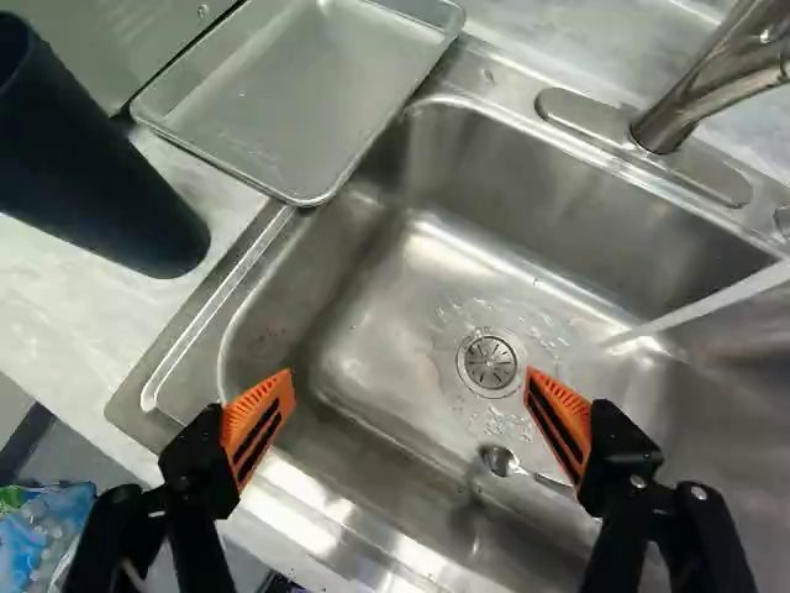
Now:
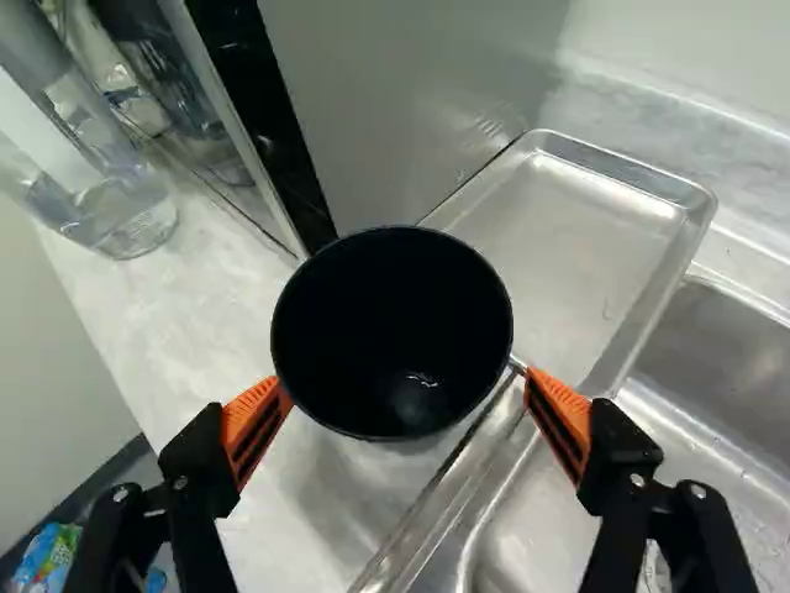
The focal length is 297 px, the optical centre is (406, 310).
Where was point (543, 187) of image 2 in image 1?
[319, 22]
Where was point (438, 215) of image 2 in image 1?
[193, 58]
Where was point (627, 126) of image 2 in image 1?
out of view
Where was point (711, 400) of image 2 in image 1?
[497, 222]
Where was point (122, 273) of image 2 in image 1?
out of view
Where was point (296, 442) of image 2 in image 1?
[73, 291]
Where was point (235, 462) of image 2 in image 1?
on the gripper
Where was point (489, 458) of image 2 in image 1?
[246, 269]
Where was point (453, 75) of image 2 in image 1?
out of view
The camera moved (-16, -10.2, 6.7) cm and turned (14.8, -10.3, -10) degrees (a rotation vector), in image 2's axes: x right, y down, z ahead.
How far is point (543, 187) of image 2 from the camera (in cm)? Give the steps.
In image 1: (319, 22)
Lens distortion: small
Without the rotation = (319, 22) rotated by (-14.8, 10.3, 10) degrees = (420, 143)
Disparity in x = 420 - 543 = -123 px
Pixels from centre = 420 - 406 = 14 px
Depth = (focal length * move right - pixels from centre * move ahead) / disparity = (297 * (-16) - 14 * 6.7) / (-123) = (-4752 - 93.8) / (-123) = -4845.8 / (-123) = 39.4 cm
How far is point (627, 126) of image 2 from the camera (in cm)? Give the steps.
In image 1: out of view, so can't triangulate
Estimated depth: about 36.6 cm
